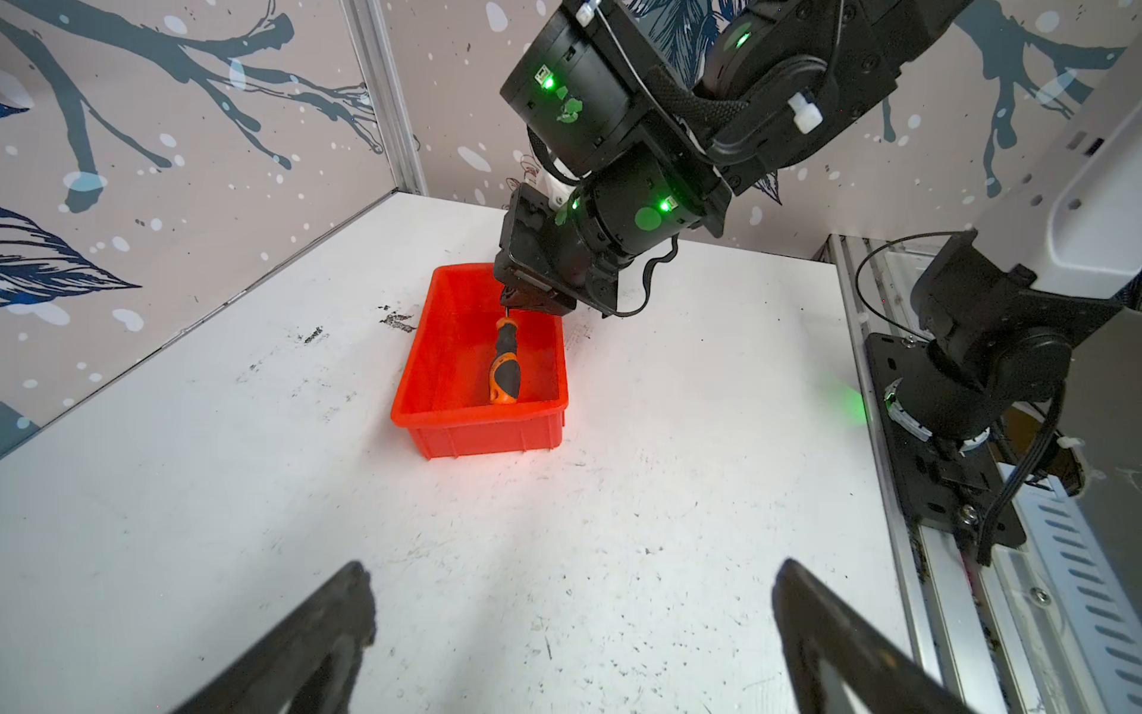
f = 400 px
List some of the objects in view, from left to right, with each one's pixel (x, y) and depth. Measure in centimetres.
- red plastic bin: [442, 398], 37.9 cm
- orange black screwdriver: [505, 375], 32.1 cm

